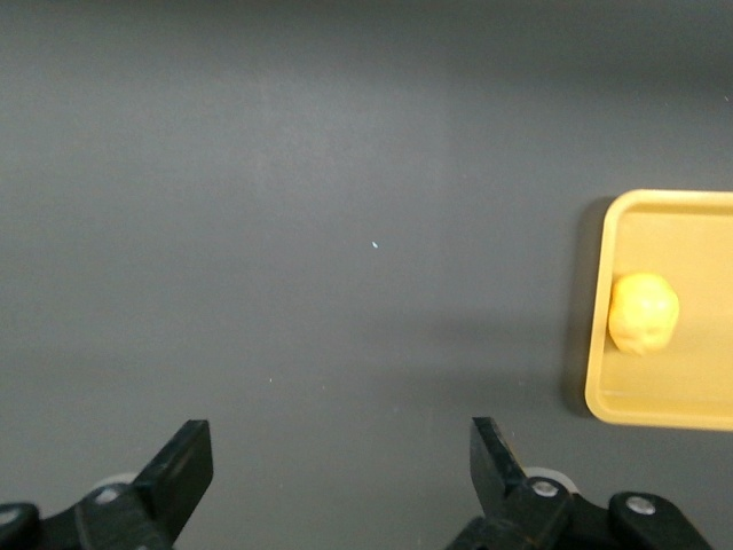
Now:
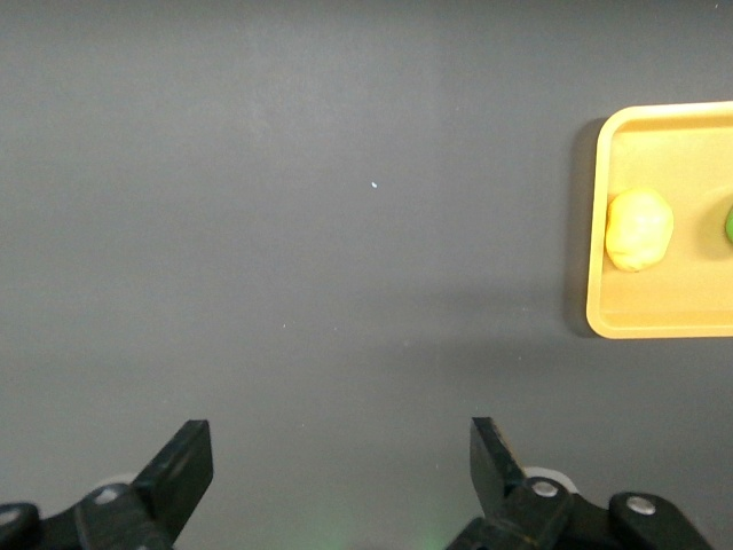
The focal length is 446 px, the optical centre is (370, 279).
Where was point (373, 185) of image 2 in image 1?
[374, 245]
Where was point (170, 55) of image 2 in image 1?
[180, 101]
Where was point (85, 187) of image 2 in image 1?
[81, 222]
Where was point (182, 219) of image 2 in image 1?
[176, 263]
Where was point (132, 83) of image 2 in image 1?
[140, 124]
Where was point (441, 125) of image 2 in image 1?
[447, 191]
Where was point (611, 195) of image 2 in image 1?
[615, 275]
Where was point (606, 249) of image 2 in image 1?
[609, 329]
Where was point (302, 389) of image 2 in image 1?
[284, 447]
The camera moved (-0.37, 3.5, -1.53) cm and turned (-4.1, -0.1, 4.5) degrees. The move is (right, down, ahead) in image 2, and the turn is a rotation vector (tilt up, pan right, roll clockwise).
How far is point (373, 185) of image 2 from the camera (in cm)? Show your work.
Match in image 1: (374, 245)
Lens distortion: small
Without the rotation = (374, 245) rotated by (4.1, 0.1, -4.5) degrees = (371, 212)
Shift in y = 212 - 185 = 27 px
Pixels from centre = 212 - 279 = -67 px
Depth = (focal length * move down - pixels from centre * move ahead) / shift = (446 * 3.5 - (-67) * (-1.53)) / 27 = (1561 - 102.51) / 27 = 1458.49 / 27 = 54.0 cm
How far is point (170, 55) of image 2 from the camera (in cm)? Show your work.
Match in image 1: (180, 101)
Lens distortion: small
Without the rotation = (180, 101) rotated by (4.1, 0.1, -4.5) degrees = (160, 79)
Shift in y = 79 - 55 = 24 px
Pixels from centre = 79 - 279 = -200 px
Depth = (focal length * move down - pixels from centre * move ahead) / shift = (446 * 3.5 - (-200) * (-1.53)) / 24 = (1561 - 306) / 24 = 1255 / 24 = 52.3 cm
